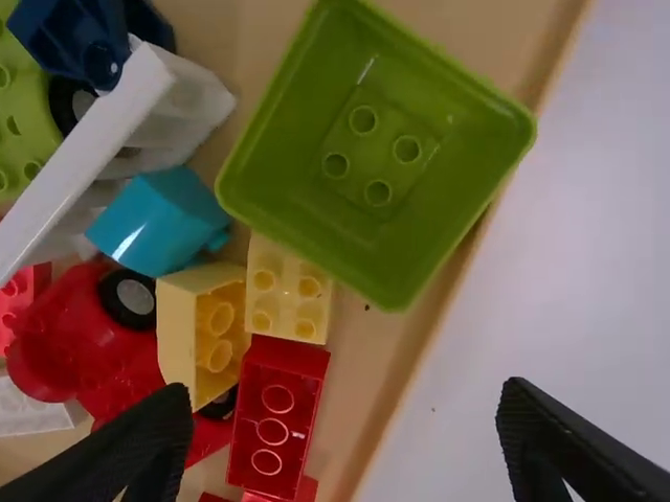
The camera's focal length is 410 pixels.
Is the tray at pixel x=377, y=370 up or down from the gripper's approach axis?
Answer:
down
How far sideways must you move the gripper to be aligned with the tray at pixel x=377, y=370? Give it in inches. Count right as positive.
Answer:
0.6
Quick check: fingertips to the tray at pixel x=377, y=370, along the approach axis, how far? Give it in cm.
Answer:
6.8
